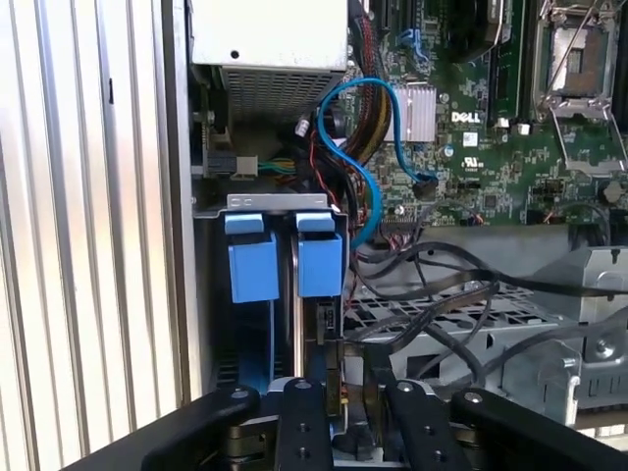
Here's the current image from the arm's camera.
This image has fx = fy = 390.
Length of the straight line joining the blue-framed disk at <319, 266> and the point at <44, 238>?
Around 24.7 centimetres.
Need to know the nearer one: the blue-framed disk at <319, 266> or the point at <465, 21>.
The blue-framed disk at <319, 266>.
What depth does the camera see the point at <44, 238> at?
Around 30.0 centimetres.
